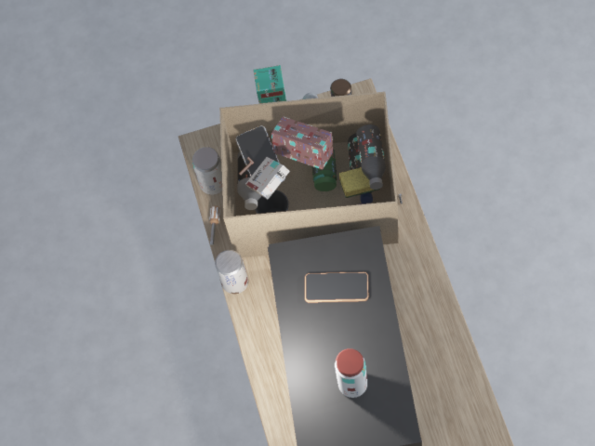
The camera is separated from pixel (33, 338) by 3.94m.
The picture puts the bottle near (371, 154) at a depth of 2.85m.
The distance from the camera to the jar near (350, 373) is 2.48m.
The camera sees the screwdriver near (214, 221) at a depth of 2.99m.
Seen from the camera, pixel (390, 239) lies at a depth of 2.92m.
